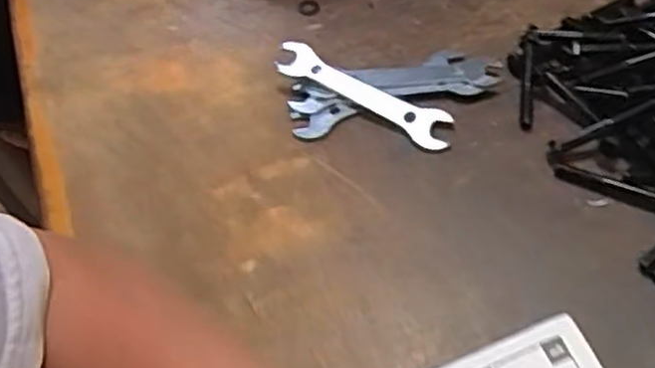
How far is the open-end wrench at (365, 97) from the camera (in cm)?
55.5
